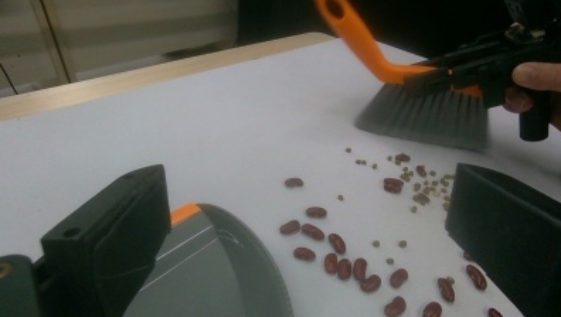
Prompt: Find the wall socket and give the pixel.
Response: No wall socket in view, so I can't say.

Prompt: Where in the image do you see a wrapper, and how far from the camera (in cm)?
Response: I can't spot any wrapper.

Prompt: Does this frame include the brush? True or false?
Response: true

